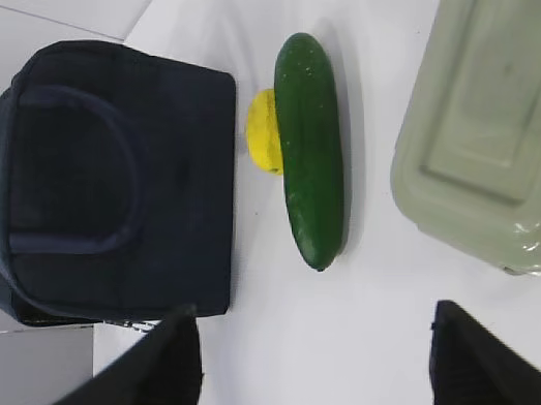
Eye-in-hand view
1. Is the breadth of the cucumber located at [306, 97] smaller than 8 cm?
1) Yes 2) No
1
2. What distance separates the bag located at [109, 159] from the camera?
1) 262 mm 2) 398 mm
2
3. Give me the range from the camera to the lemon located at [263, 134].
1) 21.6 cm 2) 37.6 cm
2
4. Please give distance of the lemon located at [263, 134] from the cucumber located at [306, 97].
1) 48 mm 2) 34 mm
1
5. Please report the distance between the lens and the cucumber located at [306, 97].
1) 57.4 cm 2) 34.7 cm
2
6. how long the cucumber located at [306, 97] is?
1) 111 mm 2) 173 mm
2
